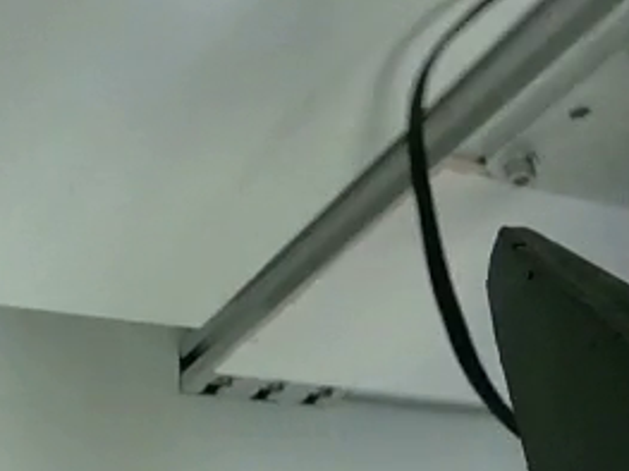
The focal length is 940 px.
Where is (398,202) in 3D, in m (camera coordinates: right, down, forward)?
(0.029, -0.013, 0.337)

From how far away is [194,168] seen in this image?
319mm

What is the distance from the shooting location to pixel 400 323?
435 millimetres

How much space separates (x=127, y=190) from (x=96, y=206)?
0.016 m

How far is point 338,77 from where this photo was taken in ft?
0.927

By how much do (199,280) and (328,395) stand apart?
5.29 inches

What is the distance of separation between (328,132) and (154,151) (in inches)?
2.29

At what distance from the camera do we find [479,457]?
55.0 cm

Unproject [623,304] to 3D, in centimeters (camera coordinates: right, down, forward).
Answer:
(3.5, 0.8, 11.0)

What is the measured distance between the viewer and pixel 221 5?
249 mm

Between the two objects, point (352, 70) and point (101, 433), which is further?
point (101, 433)

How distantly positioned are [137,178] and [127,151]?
1.6cm

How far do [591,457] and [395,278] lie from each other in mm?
279

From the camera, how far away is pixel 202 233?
0.360 m

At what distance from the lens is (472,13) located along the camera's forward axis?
0.863 ft

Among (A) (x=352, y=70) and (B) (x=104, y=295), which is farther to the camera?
(B) (x=104, y=295)

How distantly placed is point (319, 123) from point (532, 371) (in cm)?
18.2

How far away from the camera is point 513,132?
297mm

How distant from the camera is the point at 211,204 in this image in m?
0.342

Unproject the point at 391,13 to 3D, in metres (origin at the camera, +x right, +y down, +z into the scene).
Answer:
(0.021, -0.062, 0.259)
